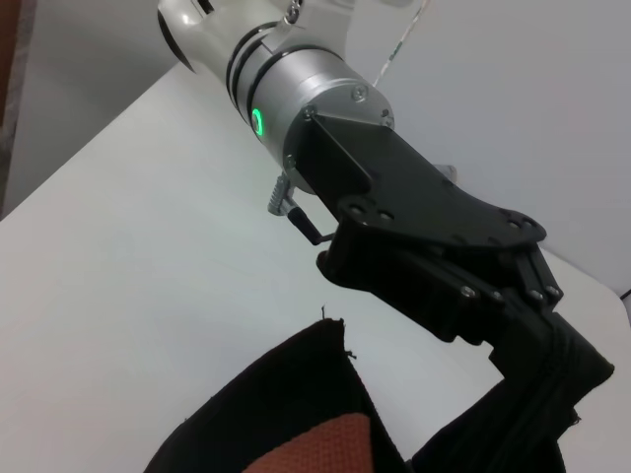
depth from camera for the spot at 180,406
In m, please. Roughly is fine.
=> Approximately 0.38 meters.
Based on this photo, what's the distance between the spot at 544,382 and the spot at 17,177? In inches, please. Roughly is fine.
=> About 35 inches.
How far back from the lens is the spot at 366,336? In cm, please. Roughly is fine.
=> Around 49 centimeters.
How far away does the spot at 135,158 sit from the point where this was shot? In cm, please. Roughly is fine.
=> Depth: 51 centimeters.
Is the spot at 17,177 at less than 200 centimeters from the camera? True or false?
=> True
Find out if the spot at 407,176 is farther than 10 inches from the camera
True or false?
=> False
